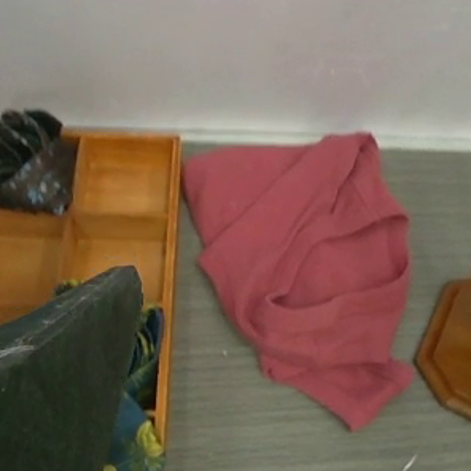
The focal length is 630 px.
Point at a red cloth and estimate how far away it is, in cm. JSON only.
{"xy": [301, 225], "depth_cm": 57.4}
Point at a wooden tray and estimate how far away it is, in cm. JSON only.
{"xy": [121, 220], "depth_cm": 54.1}
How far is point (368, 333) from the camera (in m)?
0.534
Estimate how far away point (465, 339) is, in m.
0.560
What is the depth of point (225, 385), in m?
0.515
